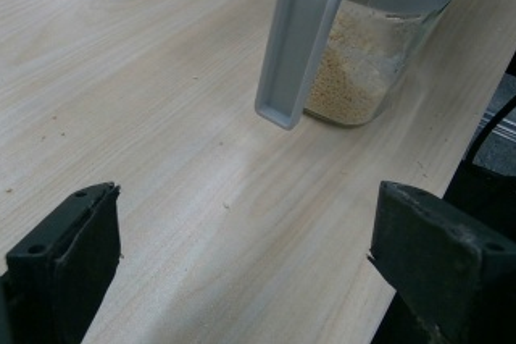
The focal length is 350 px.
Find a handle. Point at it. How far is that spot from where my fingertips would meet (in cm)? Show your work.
Where the fingertips would meet: pixel (249, 199), depth ≈ 11.4 cm
Handle: pixel (308, 2), depth ≈ 12.6 cm
Ahead = object depth − fingertip depth = 12.6 − 11.4 = 1.2 cm
Right of the fingertips ≈ 2.3 cm
Down from the fingertips ≈ -7.0 cm
Straight-line distance = √(ahead² + right² + down²) = √(1.2² + 2.3² + (-7.0)²) = 7.5 cm
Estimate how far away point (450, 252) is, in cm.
6.9
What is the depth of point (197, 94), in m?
0.208
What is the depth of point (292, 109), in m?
0.156
